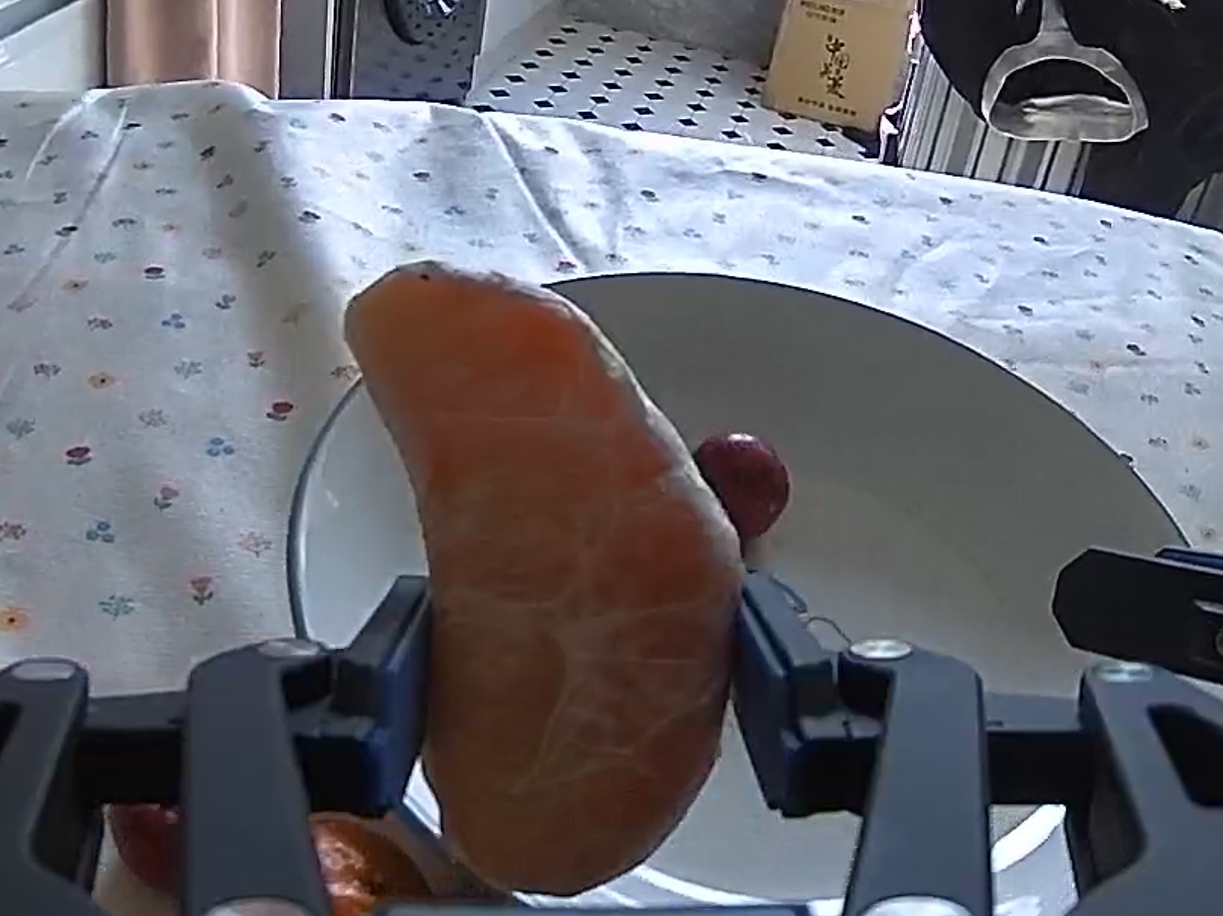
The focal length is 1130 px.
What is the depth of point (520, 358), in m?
0.141
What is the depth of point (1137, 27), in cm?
103.4
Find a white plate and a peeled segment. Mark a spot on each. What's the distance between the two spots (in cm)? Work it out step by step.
White plate: pixel (948, 488), depth ~ 28.2 cm
Peeled segment: pixel (580, 550), depth ~ 13.1 cm
Offset in the image plane ~ 9.7 cm
Depth offset = 28.2 - 13.1 = 15.1 cm
Straight-line distance = sqrt(offset in the image plane**2 + depth offset**2) = sqrt(9.7**2 + 15.1**2) = 17.9 cm
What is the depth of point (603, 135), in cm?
46.8
